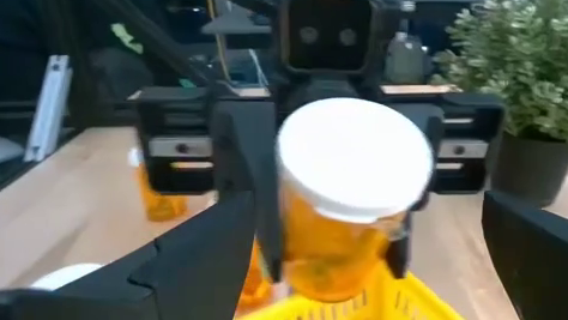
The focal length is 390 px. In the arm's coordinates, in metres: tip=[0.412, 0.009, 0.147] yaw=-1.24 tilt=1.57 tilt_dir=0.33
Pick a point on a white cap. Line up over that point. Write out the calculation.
White cap: pixel (356, 162)
Spot straight below the gripper: (375, 204)
Offset right in the image ≈ -0.005 m
Offset up in the image ≈ 0.005 m
Image right, in the arm's axes = (cos(yaw), sin(yaw)) = (cos(-1.24), sin(-1.24)) = (0.325, -0.946)
Image up, in the arm's axes = (-sin(yaw), cos(yaw)) = (0.946, 0.325)
Move = offset right · image right + offset up · image up = -0.005 · (0.325, -0.946) + 0.005 · (0.946, 0.325) = (0.003, 0.006) m
Target = tip + move = (0.412, 0.009) + (0.003, 0.006) = (0.415, 0.015) m
Length of the move = √(0.003² + 0.006²) = 0.007 m
Lined up before moving (within 0.02 m)? 0.007 < 0.02, so yes
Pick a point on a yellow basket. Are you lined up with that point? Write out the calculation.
Yellow basket: pixel (396, 319)
Spot straight below the gripper: (375, 204)
Offset right in the image ≈ 0.021 m
Offset up in the image ≈ 0.079 m, after correcting for the viewing angle (in raw pixels, the point is below the landing spot)
Image right, in the arm's axes = (cos(yaw), sin(yaw)) = (cos(-1.24), sin(-1.24)) = (0.325, -0.946)
Image up, in the arm's axes = (-sin(yaw), cos(yaw)) = (0.946, 0.325)
Move = offset right · image right + offset up · image up = 0.021 · (0.325, -0.946) + 0.079 · (0.946, 0.325) = (0.082, 0.006) m
Target = tip + move = (0.412, 0.009) + (0.082, 0.006) = (0.494, 0.015) m
Length of the move = √(0.082² + 0.006²) = 0.082 m
Lined up (within 0.02 m)? 0.082 ≥ 0.02, so no
